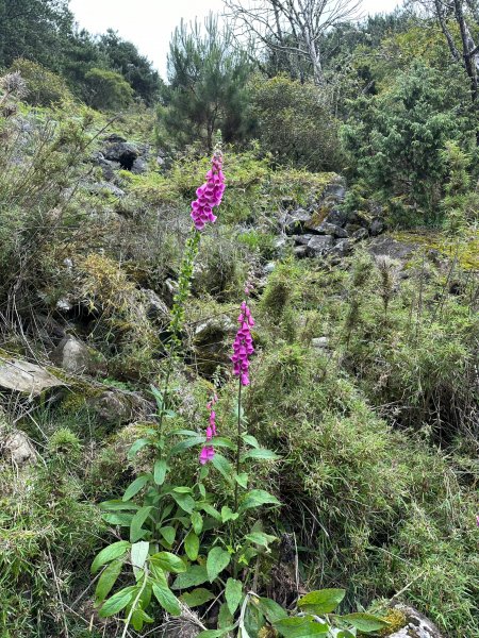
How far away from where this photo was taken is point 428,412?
2846 mm

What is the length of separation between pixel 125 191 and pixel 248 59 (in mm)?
7381

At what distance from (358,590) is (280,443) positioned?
28.0 inches

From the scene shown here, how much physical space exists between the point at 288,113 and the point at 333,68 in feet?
30.1

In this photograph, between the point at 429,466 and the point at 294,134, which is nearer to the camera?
the point at 429,466

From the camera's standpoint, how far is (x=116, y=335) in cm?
336

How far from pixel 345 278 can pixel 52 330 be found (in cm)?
219

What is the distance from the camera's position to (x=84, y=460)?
2.21 meters

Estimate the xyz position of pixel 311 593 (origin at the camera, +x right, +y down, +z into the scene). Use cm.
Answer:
(24, 94, 156)

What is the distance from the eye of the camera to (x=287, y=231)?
21.6ft

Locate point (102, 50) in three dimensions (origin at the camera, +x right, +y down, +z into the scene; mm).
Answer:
(-7329, -14401, 24547)

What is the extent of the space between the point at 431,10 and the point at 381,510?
14.0 meters

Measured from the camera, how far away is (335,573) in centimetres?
203

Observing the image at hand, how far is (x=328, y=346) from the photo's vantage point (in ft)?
10.5

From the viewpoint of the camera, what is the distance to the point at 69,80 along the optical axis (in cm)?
1888

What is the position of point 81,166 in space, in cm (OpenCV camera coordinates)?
(-137, -133, 398)

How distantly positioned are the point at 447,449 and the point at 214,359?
1636 millimetres

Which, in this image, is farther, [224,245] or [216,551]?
[224,245]

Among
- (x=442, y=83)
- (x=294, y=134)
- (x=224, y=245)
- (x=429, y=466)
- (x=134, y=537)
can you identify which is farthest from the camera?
(x=294, y=134)

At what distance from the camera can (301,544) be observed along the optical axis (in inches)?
83.1

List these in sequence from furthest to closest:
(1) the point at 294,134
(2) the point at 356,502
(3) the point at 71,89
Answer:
(3) the point at 71,89
(1) the point at 294,134
(2) the point at 356,502

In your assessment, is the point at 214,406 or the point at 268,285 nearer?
the point at 214,406

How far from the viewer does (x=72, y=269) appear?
3473 millimetres
